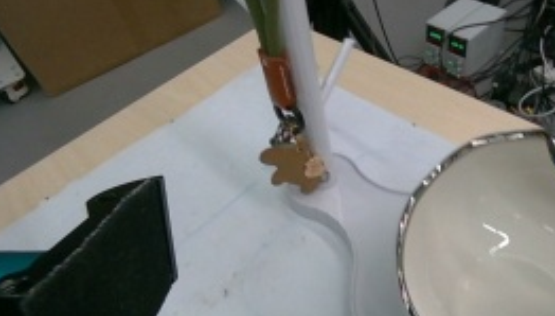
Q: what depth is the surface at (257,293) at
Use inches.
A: 12 in.
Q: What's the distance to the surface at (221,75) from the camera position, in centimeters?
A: 54 cm.
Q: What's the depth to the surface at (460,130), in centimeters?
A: 40 cm.
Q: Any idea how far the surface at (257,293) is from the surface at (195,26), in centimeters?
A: 180 cm.
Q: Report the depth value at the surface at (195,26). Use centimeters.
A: 197 cm.
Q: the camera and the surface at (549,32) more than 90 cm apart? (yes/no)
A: Yes.
